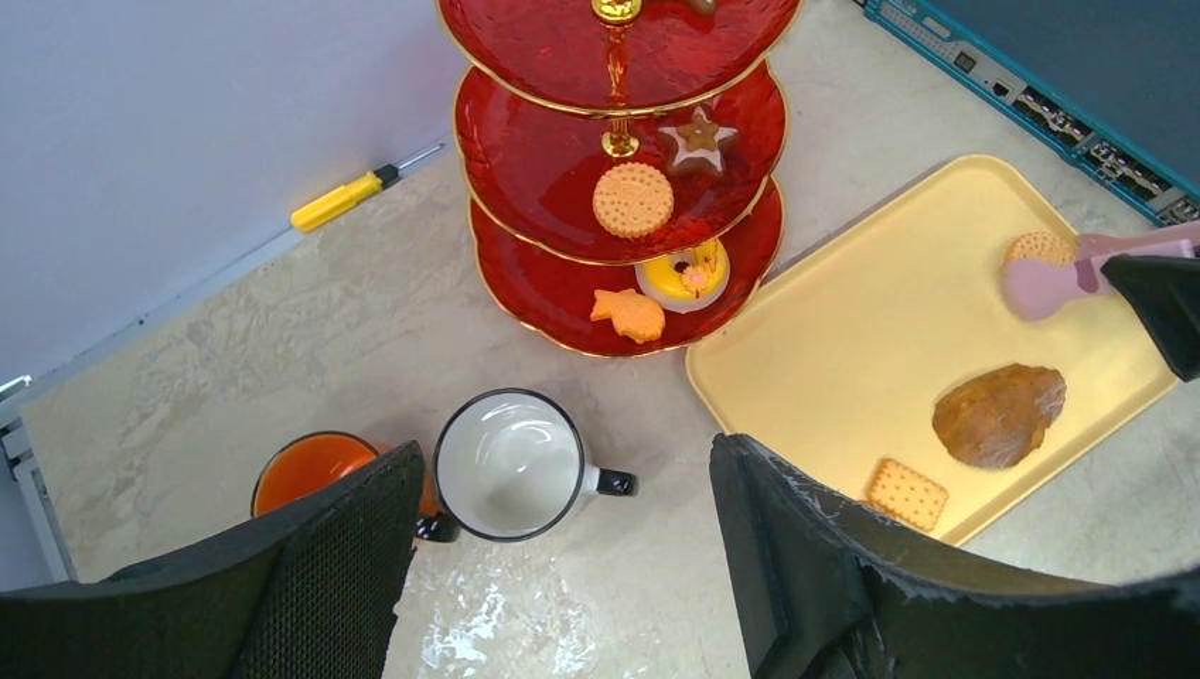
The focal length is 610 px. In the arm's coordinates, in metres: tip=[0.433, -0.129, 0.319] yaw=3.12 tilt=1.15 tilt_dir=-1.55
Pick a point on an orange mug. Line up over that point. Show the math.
Orange mug: at (323, 456)
Where the gripper would land: (629, 511)
Error right in the image ≈ -0.193 m
Error up in the image ≈ 0.029 m
Image right, in the arm's axes = (cos(yaw), sin(yaw)) = (cos(3.12), sin(3.12)) = (-1.000, 0.022)
Image up, in the arm's axes = (-sin(yaw), cos(yaw)) = (-0.022, -1.000)
Move = error right × image right + error up × image up = -0.193 × (-1.000, 0.022) + 0.029 × (-0.022, -1.000) = (0.192, -0.033) m
Target = tip + move = (0.433, -0.129) + (0.192, -0.033) = (0.625, -0.162) m
Distance to move = √(0.192² + (-0.033)²) = 0.195 m
Lined up before the move (within 0.02 m)? 0.195 ≥ 0.02, so no
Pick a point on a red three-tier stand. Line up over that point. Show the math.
Red three-tier stand: at (593, 71)
Where the gripper would land: (629, 511)
Error right in the image ≈ -0.006 m
Error up in the image ≈ 0.172 m
Image right, in the arm's axes = (cos(yaw), sin(yaw)) = (cos(3.12), sin(3.12)) = (-1.000, 0.022)
Image up, in the arm's axes = (-sin(yaw), cos(yaw)) = (-0.022, -1.000)
Move = error right × image right + error up × image up = -0.006 × (-1.000, 0.022) + 0.172 × (-0.022, -1.000) = (0.002, -0.172) m
Target = tip + move = (0.433, -0.129) + (0.002, -0.172) = (0.435, -0.301) m
Distance to move = √(0.002² + (-0.172)²) = 0.172 m
Lined up before the move (within 0.02 m)? 0.172 ≥ 0.02, so no
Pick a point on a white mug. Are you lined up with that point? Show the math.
White mug: at (514, 473)
Where the gripper would land: (629, 511)
Error right in the image ≈ -0.084 m
Error up in the image ≈ 0.026 m
Image right, in the arm's axes = (cos(yaw), sin(yaw)) = (cos(3.12), sin(3.12)) = (-1.000, 0.022)
Image up, in the arm's axes = (-sin(yaw), cos(yaw)) = (-0.022, -1.000)
Move = error right × image right + error up × image up = -0.084 × (-1.000, 0.022) + 0.026 × (-0.022, -1.000) = (0.083, -0.028) m
Target = tip + move = (0.433, -0.129) + (0.083, -0.028) = (0.516, -0.157) m
Distance to move = √(0.083² + (-0.028)²) = 0.088 m
Lined up (within 0.02 m)? 0.088 ≥ 0.02, so no
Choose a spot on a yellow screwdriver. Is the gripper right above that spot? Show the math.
Yellow screwdriver: at (377, 180)
Where the gripper would land: (629, 511)
Error right in the image ≈ -0.215 m
Error up in the image ≈ 0.271 m
Image right, in the arm's axes = (cos(yaw), sin(yaw)) = (cos(3.12), sin(3.12)) = (-1.000, 0.022)
Image up, in the arm's axes = (-sin(yaw), cos(yaw)) = (-0.022, -1.000)
Move = error right × image right + error up × image up = -0.215 × (-1.000, 0.022) + 0.271 × (-0.022, -1.000) = (0.209, -0.276) m
Target = tip + move = (0.433, -0.129) + (0.209, -0.276) = (0.642, -0.405) m
Distance to move = √(0.209² + (-0.276)²) = 0.346 m
Lined up (within 0.02 m)? 0.346 ≥ 0.02, so no
